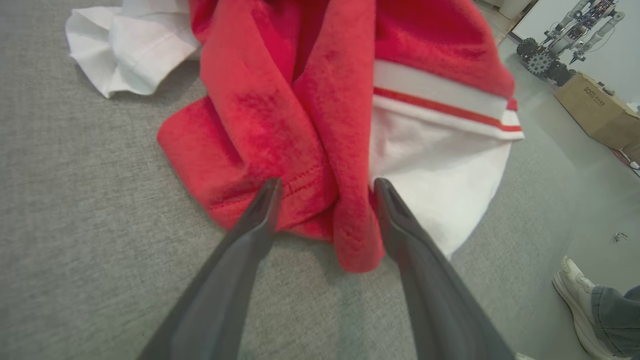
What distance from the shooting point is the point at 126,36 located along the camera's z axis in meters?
0.122

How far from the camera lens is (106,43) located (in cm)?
11.8

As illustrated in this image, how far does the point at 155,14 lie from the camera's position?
5.44 inches

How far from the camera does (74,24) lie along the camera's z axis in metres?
0.115
